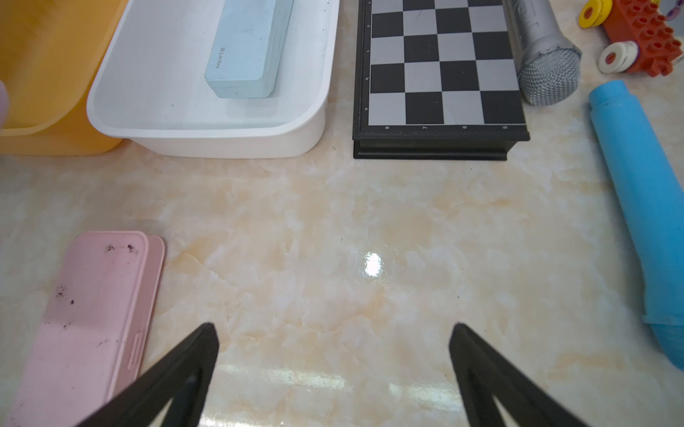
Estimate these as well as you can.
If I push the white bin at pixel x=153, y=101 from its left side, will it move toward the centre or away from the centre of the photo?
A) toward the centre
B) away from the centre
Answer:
A
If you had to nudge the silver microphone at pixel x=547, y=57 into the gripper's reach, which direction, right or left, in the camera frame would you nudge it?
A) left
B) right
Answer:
A
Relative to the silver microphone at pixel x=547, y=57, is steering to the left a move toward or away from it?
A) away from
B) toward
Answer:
A
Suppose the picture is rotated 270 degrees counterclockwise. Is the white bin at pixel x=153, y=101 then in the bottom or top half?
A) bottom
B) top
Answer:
B
